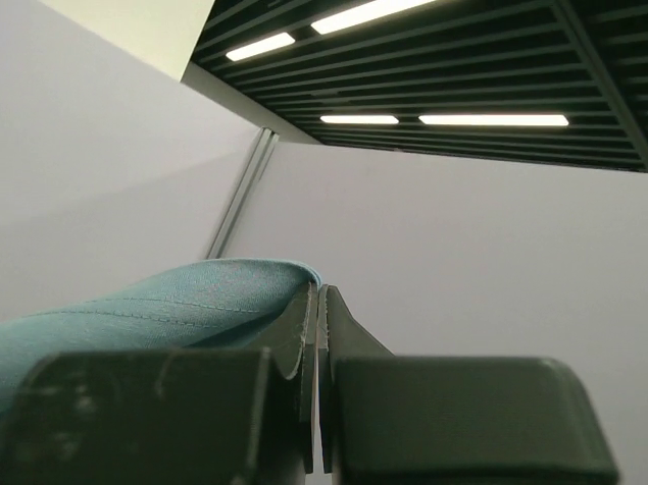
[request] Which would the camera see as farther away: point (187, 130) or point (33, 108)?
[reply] Point (187, 130).
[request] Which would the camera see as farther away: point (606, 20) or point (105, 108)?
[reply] Point (606, 20).
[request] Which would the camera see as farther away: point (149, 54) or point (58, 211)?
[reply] Point (149, 54).
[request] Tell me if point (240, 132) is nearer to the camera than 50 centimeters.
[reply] No.
